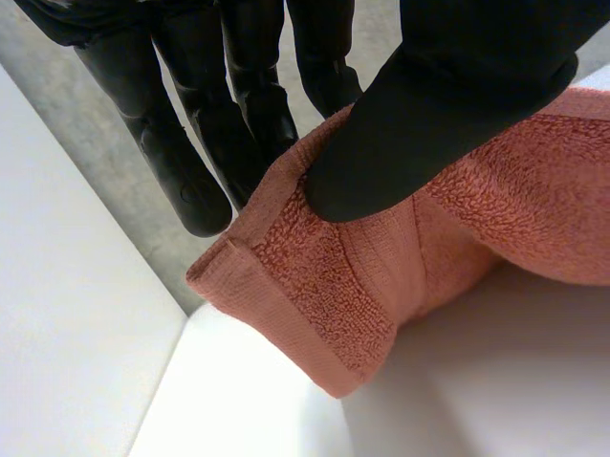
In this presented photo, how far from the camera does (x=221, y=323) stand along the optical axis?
0.564 meters

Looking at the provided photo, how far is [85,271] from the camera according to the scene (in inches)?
19.89

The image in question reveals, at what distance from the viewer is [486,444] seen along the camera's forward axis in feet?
0.632

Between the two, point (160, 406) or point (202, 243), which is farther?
point (202, 243)

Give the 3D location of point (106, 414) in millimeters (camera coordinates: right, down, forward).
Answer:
(-210, 197, 392)

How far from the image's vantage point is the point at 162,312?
2.035 ft

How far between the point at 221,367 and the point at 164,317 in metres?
0.224

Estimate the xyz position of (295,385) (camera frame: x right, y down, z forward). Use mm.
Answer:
(-8, 137, 325)

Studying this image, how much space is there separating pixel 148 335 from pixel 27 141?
0.333 m

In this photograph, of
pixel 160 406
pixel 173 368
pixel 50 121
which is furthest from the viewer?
pixel 50 121

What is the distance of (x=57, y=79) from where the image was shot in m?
0.606

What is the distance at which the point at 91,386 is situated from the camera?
0.398 metres

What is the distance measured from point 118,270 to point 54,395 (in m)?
0.247

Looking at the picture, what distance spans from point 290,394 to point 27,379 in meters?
0.244

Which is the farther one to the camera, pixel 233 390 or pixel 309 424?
pixel 233 390

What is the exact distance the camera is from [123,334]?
0.498 metres

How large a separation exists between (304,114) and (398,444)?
54.7 centimetres

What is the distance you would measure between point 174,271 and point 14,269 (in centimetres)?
30.5

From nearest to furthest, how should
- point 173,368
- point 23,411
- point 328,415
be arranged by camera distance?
point 328,415
point 23,411
point 173,368

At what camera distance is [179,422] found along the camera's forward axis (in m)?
0.383

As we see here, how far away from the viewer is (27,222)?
45.7 centimetres

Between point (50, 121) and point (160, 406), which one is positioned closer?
point (160, 406)

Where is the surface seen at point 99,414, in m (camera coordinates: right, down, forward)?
(-0.213, 0.194, 0.385)
